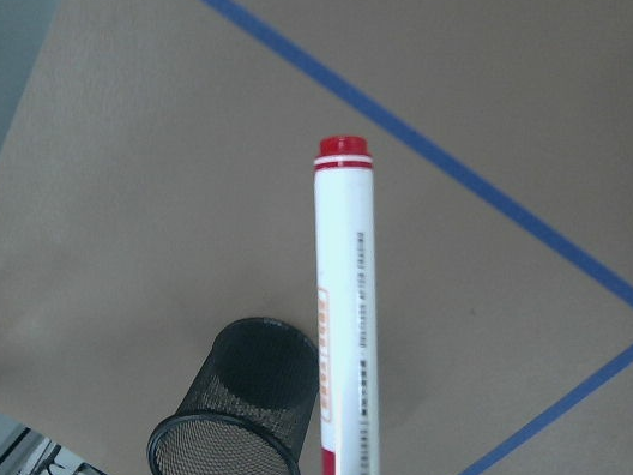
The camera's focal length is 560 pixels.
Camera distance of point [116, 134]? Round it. 35 cm or so.
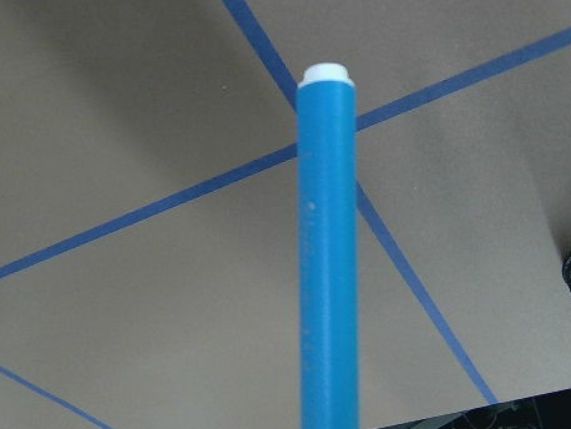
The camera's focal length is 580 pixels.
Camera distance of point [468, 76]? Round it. 32 cm or so.
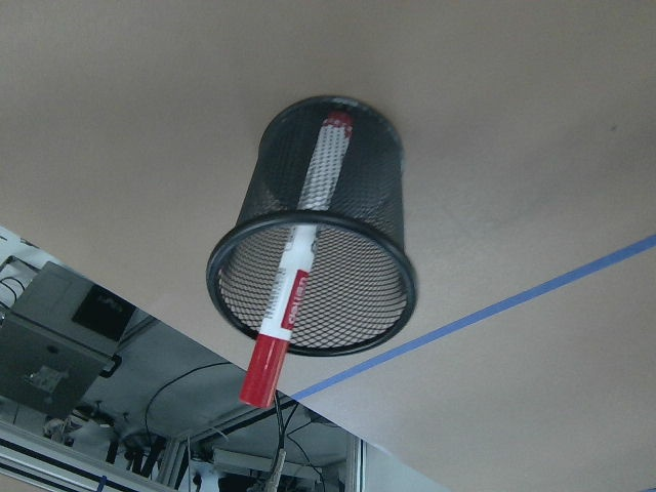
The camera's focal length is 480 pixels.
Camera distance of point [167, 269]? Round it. 35 cm or so.
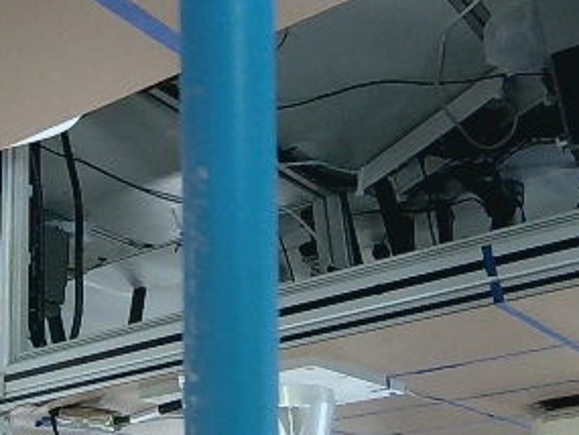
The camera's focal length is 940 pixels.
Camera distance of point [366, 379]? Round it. 119 cm or so.
